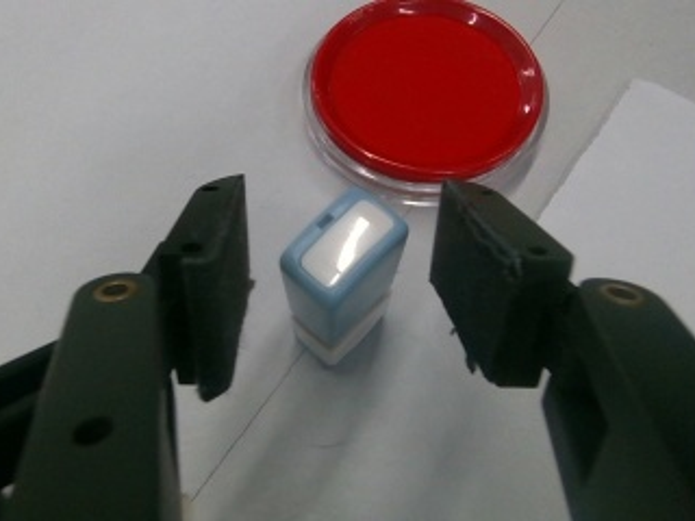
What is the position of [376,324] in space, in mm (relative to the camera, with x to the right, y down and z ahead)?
(8, 19, 140)

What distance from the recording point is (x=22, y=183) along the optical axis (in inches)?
5.95

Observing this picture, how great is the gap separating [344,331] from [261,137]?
8.7cm

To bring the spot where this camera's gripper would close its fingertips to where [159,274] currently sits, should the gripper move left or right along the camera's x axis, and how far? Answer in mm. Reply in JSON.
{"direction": "left", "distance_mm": 27}

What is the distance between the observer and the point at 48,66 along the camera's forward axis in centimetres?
16.9

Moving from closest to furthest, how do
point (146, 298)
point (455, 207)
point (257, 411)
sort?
point (146, 298)
point (455, 207)
point (257, 411)

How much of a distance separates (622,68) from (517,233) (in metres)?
0.134

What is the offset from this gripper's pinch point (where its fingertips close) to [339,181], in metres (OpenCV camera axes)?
(0.001, -0.022, 0.049)

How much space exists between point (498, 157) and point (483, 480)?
92 mm

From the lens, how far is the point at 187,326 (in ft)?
0.259

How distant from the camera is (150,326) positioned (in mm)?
64

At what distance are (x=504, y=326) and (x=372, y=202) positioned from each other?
0.032 m

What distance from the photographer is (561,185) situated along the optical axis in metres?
0.159

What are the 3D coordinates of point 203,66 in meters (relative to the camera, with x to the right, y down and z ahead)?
(-0.054, -0.073, 0.172)

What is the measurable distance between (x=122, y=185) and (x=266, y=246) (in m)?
0.054

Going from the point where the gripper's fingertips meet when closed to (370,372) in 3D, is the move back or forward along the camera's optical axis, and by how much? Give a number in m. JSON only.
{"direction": "forward", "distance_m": 0.027}

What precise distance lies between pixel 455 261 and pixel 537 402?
0.060 metres

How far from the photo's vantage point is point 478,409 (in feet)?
0.434

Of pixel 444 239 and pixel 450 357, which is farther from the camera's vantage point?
pixel 450 357

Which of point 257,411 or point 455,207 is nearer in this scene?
point 455,207

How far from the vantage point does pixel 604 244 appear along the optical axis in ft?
0.499

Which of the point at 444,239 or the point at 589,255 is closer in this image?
the point at 444,239

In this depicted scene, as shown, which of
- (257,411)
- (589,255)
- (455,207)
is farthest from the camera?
(589,255)

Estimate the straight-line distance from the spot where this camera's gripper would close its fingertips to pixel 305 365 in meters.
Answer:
0.044

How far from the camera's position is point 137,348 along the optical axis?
2.36 inches

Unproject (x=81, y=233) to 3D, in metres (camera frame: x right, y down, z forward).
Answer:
(-0.086, -0.009, 0.145)

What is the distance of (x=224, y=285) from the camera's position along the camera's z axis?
81 millimetres
